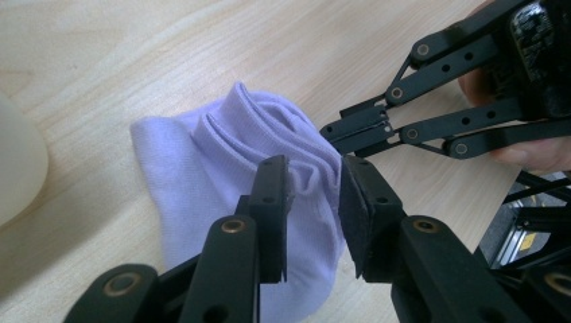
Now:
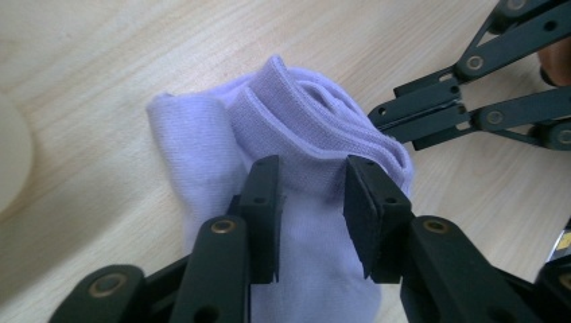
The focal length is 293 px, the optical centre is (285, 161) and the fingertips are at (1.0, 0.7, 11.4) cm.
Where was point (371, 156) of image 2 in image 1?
[314, 165]
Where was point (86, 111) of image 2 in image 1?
[90, 128]
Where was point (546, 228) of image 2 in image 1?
[475, 223]
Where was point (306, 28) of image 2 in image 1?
[273, 58]
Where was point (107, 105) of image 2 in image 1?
[106, 123]
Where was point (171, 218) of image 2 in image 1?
[159, 216]
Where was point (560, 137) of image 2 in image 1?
[457, 149]
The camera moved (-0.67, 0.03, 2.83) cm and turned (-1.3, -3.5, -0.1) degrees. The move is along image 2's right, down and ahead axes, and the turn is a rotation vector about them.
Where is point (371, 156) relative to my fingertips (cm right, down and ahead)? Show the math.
In image 1: (314, 165)
Lens distortion: small
With the camera's turn undone = (314, 165) rotated by (1.3, 3.5, 0.1) degrees = (332, 158)
Disparity in x = 332 - 371 = -39 px
Pixels from centre = 332 - 285 = 47 px
Depth = (focal length * move right - pixels from centre * move ahead) / disparity = (293 * (-0.67) - 47 * 2.83) / (-39) = (-196.31 - 133.01) / (-39) = -329.32 / (-39) = 8.4 cm
Right of the camera = (x - centre x) * depth / focal length = (371 - 285) * 8.4 / 293 = 2.5 cm
Down from the camera = (y - centre y) * depth / focal length = (156 - 161) * 8.4 / 293 = -0.1 cm
From the fingertips = (right, down, depth) - fingertips = (2.5, -0.1, 8.4) - (1.0, 0.7, 11.4) = (1.5, -0.8, -3.0) cm
Is that point where the fingertips would close? maybe
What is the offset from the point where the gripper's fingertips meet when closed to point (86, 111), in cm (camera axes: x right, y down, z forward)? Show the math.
In image 1: (90, 128)
Lens distortion: small
With the camera's turn undone = (90, 128) rotated by (1.3, 3.5, 0.1) degrees = (114, 122)
Disparity in x = 114 - 86 = 28 px
Pixels from centre = 114 - 285 = -171 px
Depth = (focal length * move right - pixels from centre * move ahead) / disparity = (293 * (-0.67) - (-171) * 2.83) / 28 = (-196.31 - (-483.93)) / 28 = 287.62 / 28 = 10.3 cm
Right of the camera = (x - centre x) * depth / focal length = (86 - 285) * 10.3 / 293 = -7.0 cm
Down from the camera = (y - centre y) * depth / focal length = (111 - 161) * 10.3 / 293 = -1.8 cm
From the fingertips = (right, down, depth) - fingertips = (-7.0, -1.8, 10.3) - (1.0, 0.7, 11.4) = (-8.0, -2.5, -1.1) cm
Is that point where the fingertips would close? no
